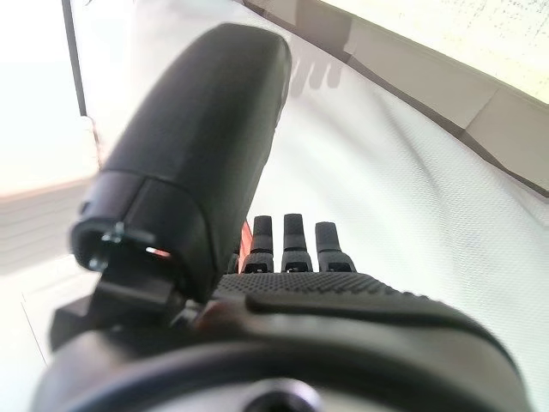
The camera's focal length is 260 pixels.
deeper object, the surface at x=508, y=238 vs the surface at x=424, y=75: surface at x=424, y=75
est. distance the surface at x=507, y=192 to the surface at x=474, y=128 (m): 0.12
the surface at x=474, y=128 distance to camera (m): 0.37
